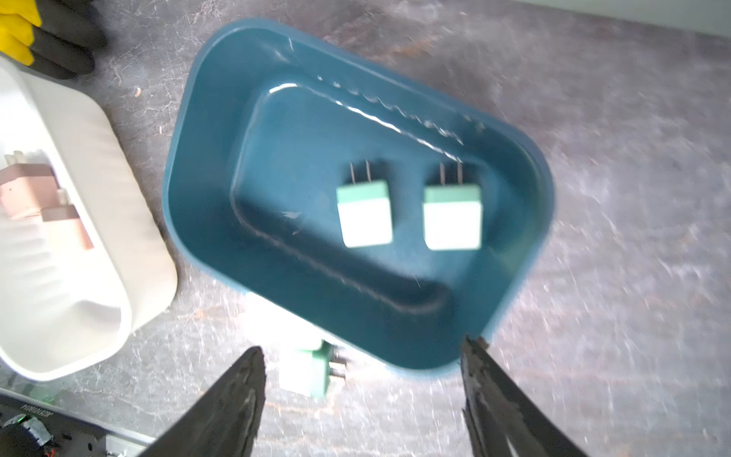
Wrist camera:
Is the blue tray at pixel x=290, y=110 to the left or right of the white tray at pixel x=74, y=303 in the image?

right

If you start at the blue tray at pixel x=290, y=110 and move toward the white tray at pixel x=74, y=303 in the picture, do you go down or up?

down

Say the robot moves its gripper 9 cm forward in the direction it's pointing. Would the fingertips end up short of where they'd be level with the blue tray at pixel x=290, y=110? Reply YES or NO.

YES

